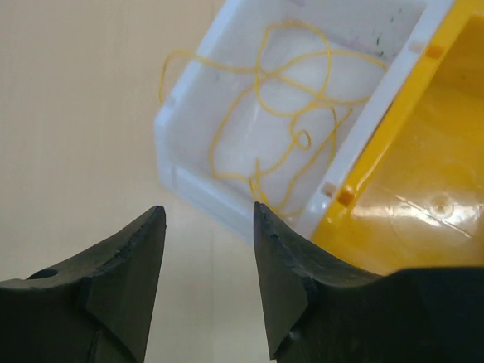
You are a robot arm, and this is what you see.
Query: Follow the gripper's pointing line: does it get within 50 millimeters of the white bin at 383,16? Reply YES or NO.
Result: NO.
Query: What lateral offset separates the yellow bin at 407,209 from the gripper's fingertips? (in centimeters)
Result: Right 13.9 centimeters.
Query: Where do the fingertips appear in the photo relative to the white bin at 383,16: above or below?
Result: Below.
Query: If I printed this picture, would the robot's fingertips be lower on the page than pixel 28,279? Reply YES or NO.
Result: NO.
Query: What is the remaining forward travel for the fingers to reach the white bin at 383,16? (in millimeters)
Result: 121 millimeters.
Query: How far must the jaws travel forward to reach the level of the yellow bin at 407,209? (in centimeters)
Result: 4.6 centimeters.
